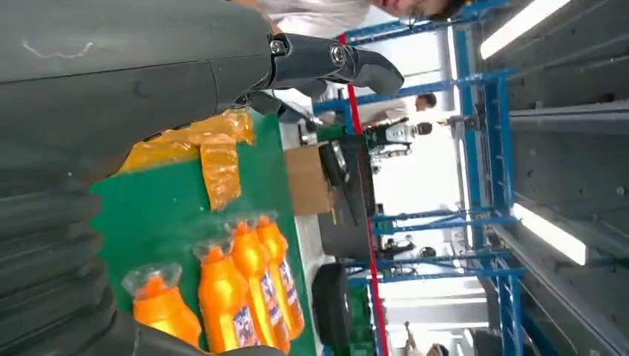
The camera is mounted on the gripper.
Q: Depth reading at the point at (405, 133) in centimeters?
A: Approx. 322.4 cm
Q: Tell me the distance from the camera to the point at (139, 309). Use centimeters.
A: Approx. 31.8 cm
Q: Can you tell if the point at (151, 300) is more than 70 cm away from the camera? Write 1 for yes and 0 for no.
A: 0
